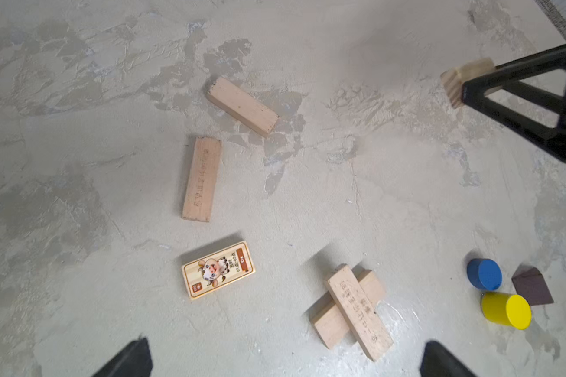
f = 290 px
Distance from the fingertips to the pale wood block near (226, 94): 24.8 centimeters.
